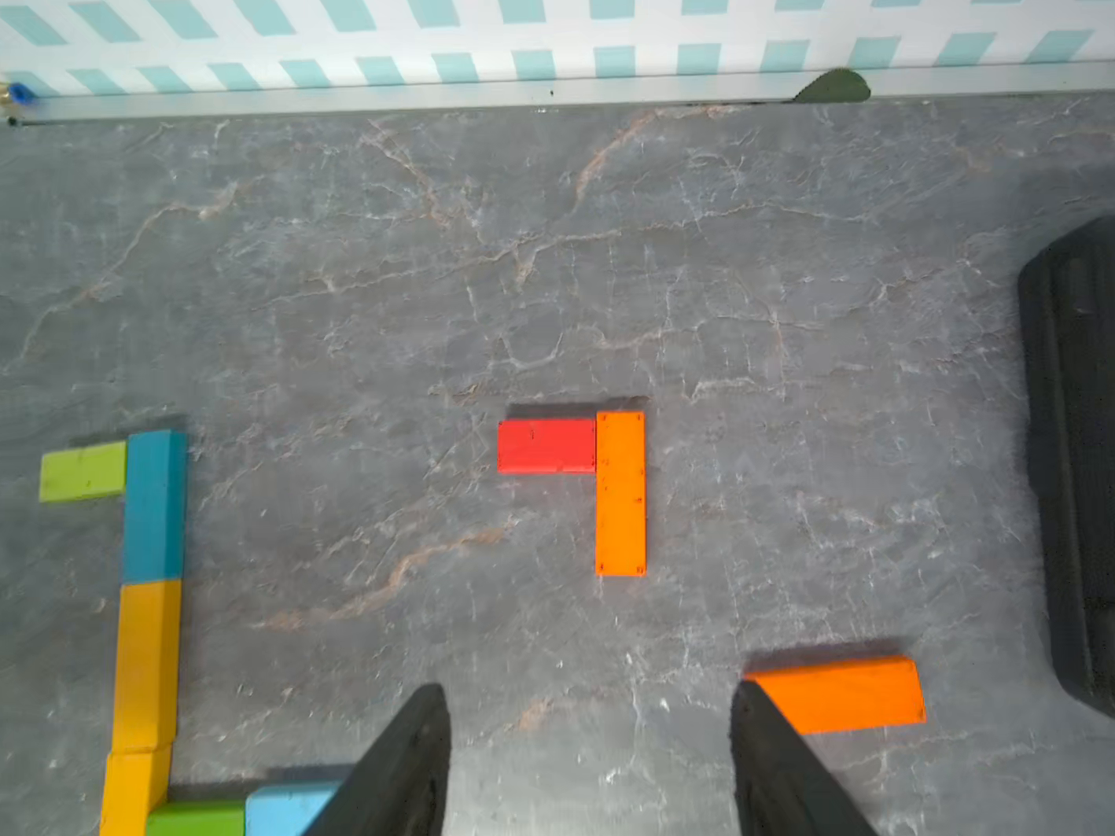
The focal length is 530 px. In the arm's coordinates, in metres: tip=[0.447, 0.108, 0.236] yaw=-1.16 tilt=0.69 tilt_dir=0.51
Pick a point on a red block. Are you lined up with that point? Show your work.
Red block: at (538, 444)
Where the gripper would land if it went straight down: (624, 604)
Offset right in the picture ≈ -0.052 m
Offset up in the picture ≈ 0.087 m
Picture right, in the arm's axes = (cos(yaw), sin(yaw)) = (cos(-1.16), sin(-1.16)) = (0.399, -0.917)
Picture up, in the arm's axes = (-sin(yaw), cos(yaw)) = (0.917, 0.399)
Move = offset right × picture right + offset up × picture up = -0.052 × (0.399, -0.917) + 0.087 × (0.917, 0.399) = (0.059, 0.082) m
New position = tip + move = (0.447, 0.108) + (0.059, 0.082) = (0.506, 0.190) m
Length of the move = √(0.059² + 0.082²) = 0.101 m
Lined up (within 0.02 m)? 0.101 ≥ 0.02, so no
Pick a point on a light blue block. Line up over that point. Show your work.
Light blue block: at (156, 451)
Where the gripper would land if it went straight down: (624, 604)
Offset right in the picture ≈ -0.303 m
Offset up in the picture ≈ 0.084 m
Picture right, in the arm's axes = (cos(yaw), sin(yaw)) = (cos(-1.16), sin(-1.16)) = (0.399, -0.917)
Picture up, in the arm's axes = (-sin(yaw), cos(yaw)) = (0.917, 0.399)
Move = offset right × picture right + offset up × picture up = -0.303 × (0.399, -0.917) + 0.084 × (0.917, 0.399) = (-0.044, 0.311) m
New position = tip + move = (0.447, 0.108) + (-0.044, 0.311) = (0.403, 0.419) m
Length of the move = √((-0.044)² + 0.311²) = 0.314 m
Lined up before moving (within 0.02 m)? 0.314 ≥ 0.02, so no
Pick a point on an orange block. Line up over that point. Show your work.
Orange block: at (842, 697)
Where the gripper would land if it went straight down: (624, 604)
Offset right in the picture ≈ 0.117 m
Offset up in the picture ≈ -0.041 m
Picture right, in the arm's axes = (cos(yaw), sin(yaw)) = (cos(-1.16), sin(-1.16)) = (0.399, -0.917)
Picture up, in the arm's axes = (-sin(yaw), cos(yaw)) = (0.917, 0.399)
Move = offset right × picture right + offset up × picture up = 0.117 × (0.399, -0.917) + (-0.041) × (0.917, 0.399) = (0.009, -0.124) m
New position = tip + move = (0.447, 0.108) + (0.009, -0.124) = (0.456, -0.016) m
Length of the move = √(0.009² + (-0.124)²) = 0.124 m
Lined up before moving (within 0.02 m)? 0.124 ≥ 0.02, so no
